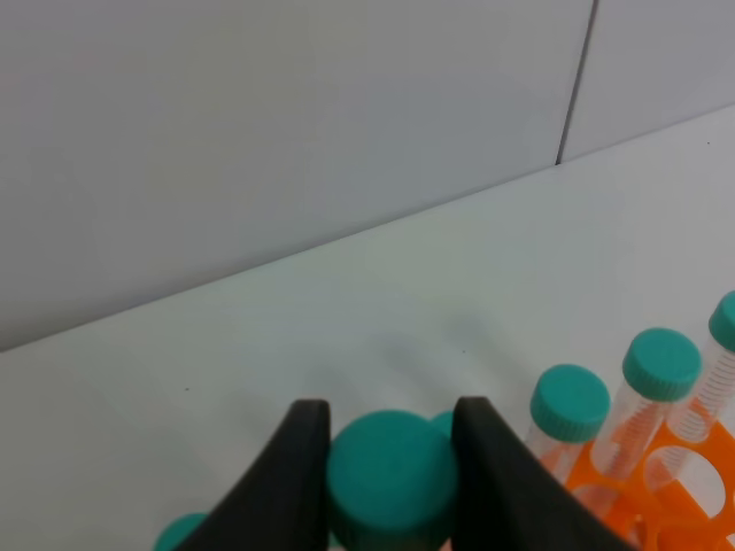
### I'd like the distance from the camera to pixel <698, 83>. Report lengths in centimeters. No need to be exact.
About 53 centimeters.

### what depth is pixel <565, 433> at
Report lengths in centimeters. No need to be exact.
I'd estimate 20 centimeters.

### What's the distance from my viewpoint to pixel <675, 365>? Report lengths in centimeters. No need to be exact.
It's 21 centimeters away.

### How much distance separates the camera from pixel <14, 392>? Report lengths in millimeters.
I'd estimate 346 millimeters.

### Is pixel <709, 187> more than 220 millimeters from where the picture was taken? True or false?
true

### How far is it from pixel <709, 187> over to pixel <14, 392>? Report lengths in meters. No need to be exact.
0.45 meters or so.

